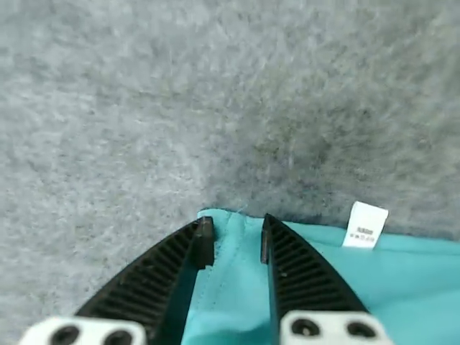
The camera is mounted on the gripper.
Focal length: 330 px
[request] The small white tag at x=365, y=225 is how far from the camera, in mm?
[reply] 134 mm
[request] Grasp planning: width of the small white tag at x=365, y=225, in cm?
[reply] 1.4 cm
